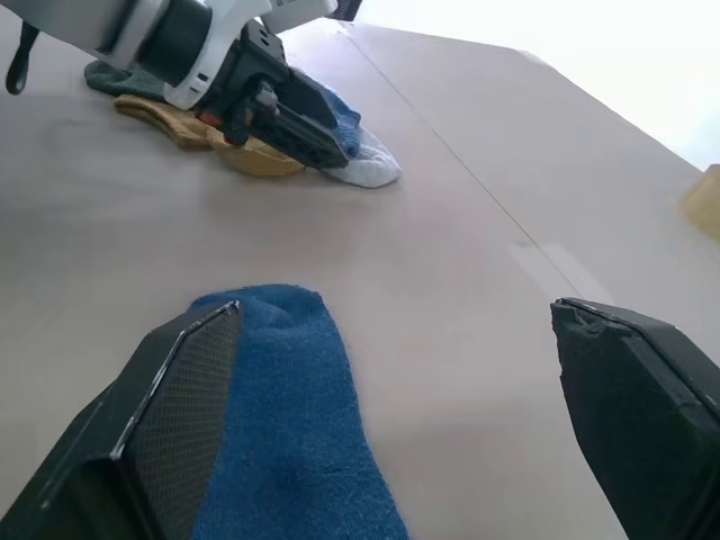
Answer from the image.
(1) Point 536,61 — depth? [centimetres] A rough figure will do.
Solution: 82 cm.
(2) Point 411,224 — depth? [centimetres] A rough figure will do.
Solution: 33 cm.
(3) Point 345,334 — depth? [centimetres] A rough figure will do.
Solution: 24 cm.
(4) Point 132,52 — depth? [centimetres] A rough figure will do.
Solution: 23 cm.
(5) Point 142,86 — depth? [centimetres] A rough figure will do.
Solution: 34 cm.
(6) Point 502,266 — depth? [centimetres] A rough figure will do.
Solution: 32 cm.
